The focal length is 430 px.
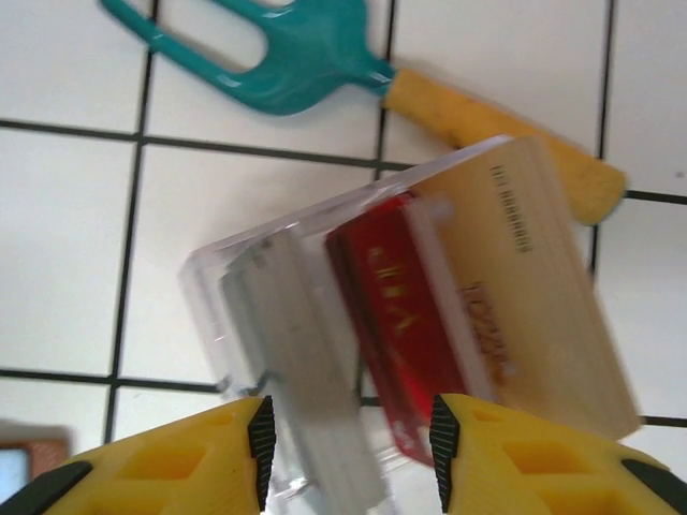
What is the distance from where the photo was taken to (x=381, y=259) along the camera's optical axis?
12.6 centimetres

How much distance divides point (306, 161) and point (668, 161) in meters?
0.164

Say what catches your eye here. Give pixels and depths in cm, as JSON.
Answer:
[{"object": "garden fork", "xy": [269, 64], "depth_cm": 17.1}]

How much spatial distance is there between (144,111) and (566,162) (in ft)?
0.559

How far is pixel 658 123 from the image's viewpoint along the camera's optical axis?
0.626ft

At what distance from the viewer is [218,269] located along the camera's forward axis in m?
0.175

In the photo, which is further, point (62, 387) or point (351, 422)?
point (62, 387)

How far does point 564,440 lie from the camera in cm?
6.9

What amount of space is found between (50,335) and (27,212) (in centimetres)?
5.0

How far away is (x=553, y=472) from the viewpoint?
7.0 centimetres

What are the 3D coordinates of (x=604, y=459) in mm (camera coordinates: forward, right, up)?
(62, 39, -29)

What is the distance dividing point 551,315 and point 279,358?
0.075 metres

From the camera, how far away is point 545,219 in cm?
11.4

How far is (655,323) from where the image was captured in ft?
0.618

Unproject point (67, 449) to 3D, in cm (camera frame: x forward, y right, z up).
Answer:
(16.7, -11.0, -7.5)

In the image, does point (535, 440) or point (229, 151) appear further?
point (229, 151)

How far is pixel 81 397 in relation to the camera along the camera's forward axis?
0.557 ft

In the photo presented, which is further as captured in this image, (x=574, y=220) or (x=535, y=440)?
(x=574, y=220)
